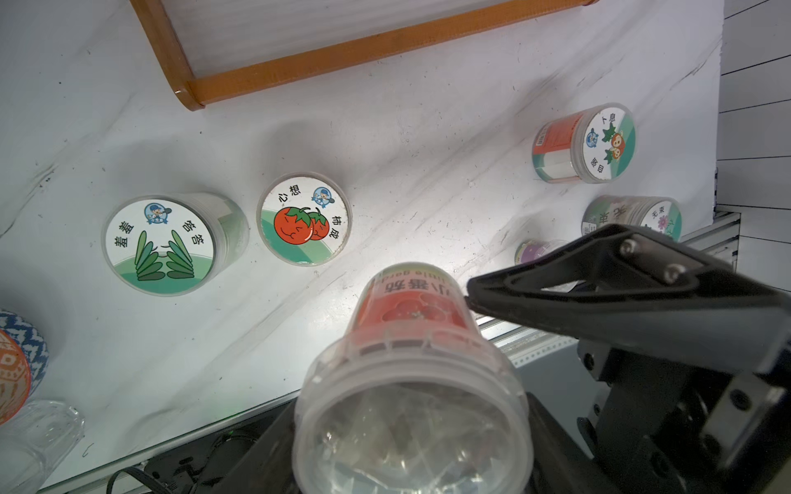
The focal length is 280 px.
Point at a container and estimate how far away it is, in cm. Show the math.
Pixel: (583, 146)
Opposite edges: (575, 113), (594, 183)
Apparent size = √((594 − 575)² + (183 − 113)²) = 73 px
True size ≈ 8.2 cm
Distance = focal length × true size ÷ apparent size = 280 × 8.2 ÷ 73 = 31.5 cm
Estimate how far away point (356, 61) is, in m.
0.304
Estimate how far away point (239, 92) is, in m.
0.283
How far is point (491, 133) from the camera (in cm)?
37.1
